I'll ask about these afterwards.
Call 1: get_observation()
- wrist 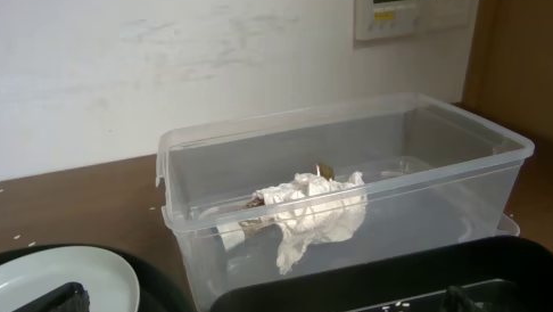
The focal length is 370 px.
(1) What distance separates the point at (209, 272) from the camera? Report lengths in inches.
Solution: 11.4
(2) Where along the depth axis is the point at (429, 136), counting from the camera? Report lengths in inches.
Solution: 18.3
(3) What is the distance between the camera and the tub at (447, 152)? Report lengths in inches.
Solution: 17.2
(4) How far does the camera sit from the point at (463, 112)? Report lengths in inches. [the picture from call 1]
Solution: 16.3
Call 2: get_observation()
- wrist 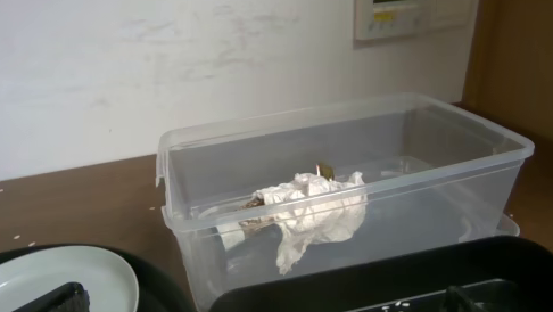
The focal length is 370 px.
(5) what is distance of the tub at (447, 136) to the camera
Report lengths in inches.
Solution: 17.1
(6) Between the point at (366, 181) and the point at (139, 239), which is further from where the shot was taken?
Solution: point at (366, 181)
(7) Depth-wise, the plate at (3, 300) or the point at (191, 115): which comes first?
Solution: plate at (3, 300)
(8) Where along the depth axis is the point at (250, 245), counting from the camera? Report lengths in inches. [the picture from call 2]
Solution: 11.3
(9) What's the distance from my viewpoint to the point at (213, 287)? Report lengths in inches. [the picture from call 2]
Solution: 11.8
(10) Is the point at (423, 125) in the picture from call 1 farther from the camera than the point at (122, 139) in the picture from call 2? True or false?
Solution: false
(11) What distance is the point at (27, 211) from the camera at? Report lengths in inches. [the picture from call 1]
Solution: 18.8
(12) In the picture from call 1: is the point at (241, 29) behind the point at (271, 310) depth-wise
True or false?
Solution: true
